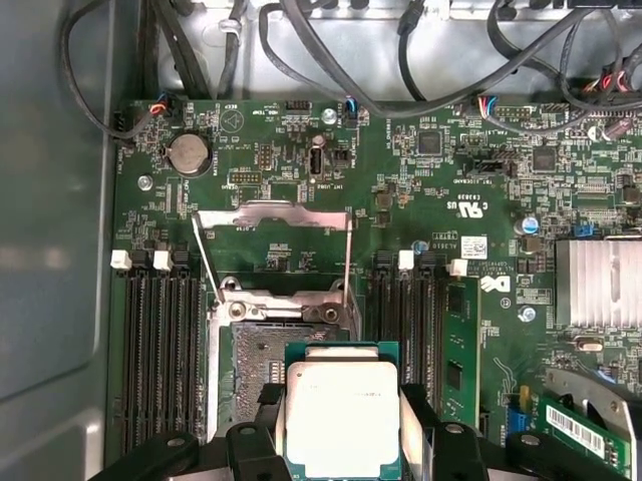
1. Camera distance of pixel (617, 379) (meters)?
0.195 meters
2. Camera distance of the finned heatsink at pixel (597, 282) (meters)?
0.186 meters
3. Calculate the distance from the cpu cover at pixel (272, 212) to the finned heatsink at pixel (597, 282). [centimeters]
15.9 centimeters
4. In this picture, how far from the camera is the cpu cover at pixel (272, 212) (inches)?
8.0 inches
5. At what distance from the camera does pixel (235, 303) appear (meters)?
0.195 meters
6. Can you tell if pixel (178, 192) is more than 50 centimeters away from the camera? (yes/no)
no
